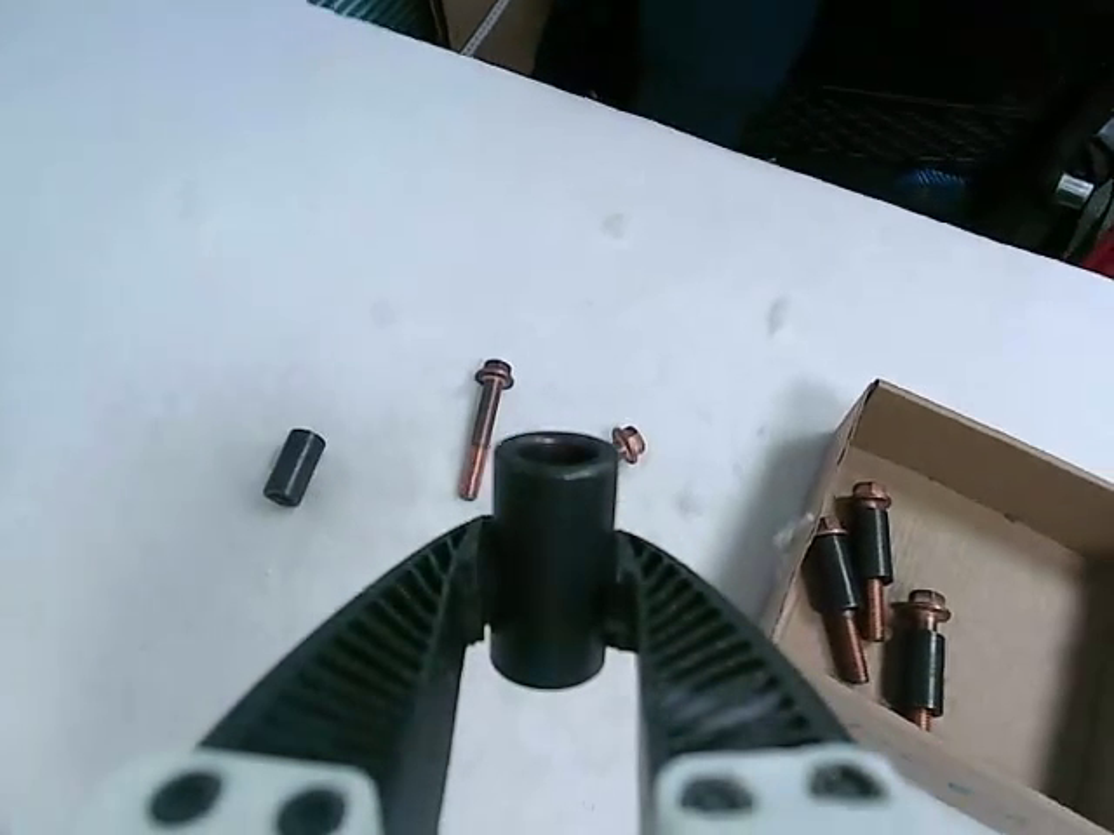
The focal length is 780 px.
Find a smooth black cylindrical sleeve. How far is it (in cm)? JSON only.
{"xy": [550, 569], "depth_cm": 12.5}
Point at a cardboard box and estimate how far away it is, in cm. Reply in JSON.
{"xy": [1003, 529], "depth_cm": 38.9}
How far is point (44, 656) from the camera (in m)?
0.334
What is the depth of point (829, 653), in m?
0.354
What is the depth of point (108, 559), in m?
0.358
